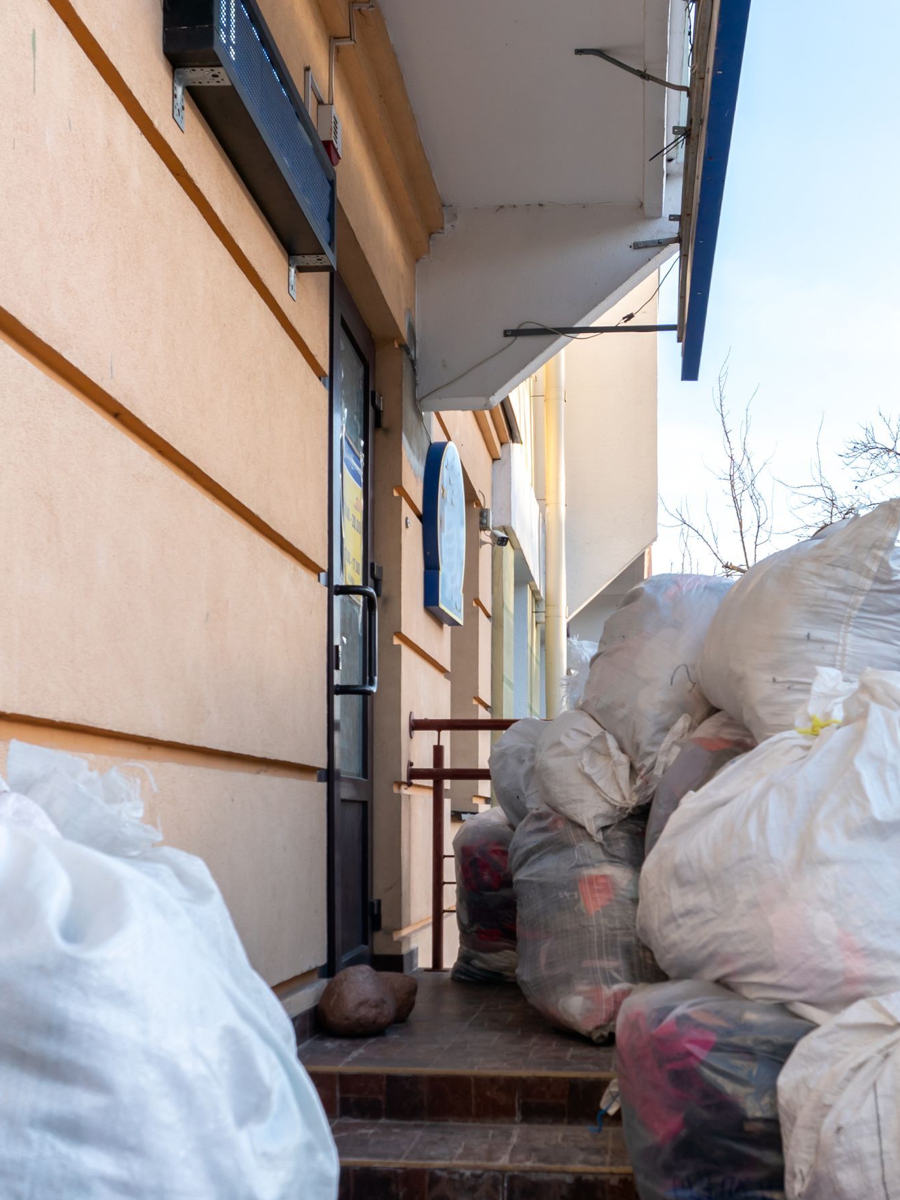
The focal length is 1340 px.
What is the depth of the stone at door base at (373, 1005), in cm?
349.2
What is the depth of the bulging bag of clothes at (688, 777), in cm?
333.0
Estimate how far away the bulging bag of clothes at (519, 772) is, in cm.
432.8
